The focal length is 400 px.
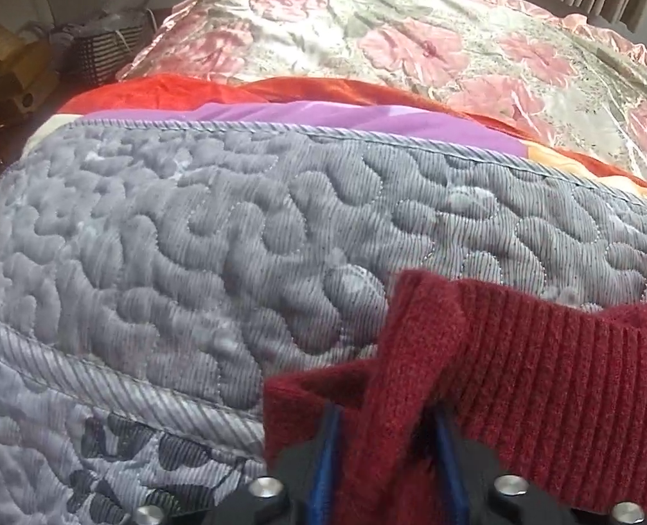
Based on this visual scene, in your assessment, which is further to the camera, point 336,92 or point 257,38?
point 257,38

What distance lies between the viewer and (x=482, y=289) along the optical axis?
0.398 feet

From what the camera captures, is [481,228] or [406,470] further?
[481,228]

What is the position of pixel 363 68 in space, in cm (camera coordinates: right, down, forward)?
(5.3, -30.9, 56.9)

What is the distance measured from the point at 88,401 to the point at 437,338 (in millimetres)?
142

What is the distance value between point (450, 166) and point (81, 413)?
0.200 meters

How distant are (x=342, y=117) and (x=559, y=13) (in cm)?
134.0

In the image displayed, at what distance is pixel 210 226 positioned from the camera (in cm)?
16.0

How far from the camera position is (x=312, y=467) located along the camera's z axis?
0.082m

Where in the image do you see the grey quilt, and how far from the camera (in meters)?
(162,273), 0.153 meters

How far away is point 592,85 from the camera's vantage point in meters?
0.578

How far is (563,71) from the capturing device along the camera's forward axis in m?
0.594

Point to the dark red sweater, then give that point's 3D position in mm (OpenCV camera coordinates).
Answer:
(644, 414), at (105, 48, 91)

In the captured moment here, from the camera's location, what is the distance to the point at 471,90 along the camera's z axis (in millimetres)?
551

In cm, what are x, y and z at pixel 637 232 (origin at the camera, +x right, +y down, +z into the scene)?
(14.6, -1.9, 14.3)

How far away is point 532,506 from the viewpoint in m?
0.057

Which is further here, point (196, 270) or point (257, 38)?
point (257, 38)

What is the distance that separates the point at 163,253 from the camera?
0.155 meters

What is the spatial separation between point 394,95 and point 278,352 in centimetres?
44.7
